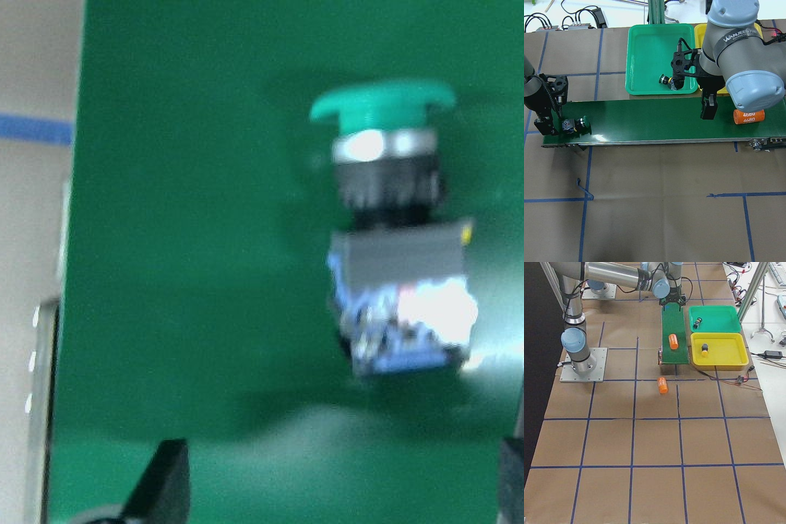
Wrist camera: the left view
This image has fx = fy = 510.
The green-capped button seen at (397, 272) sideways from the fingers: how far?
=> Just about 1.2 centimetres to the right.
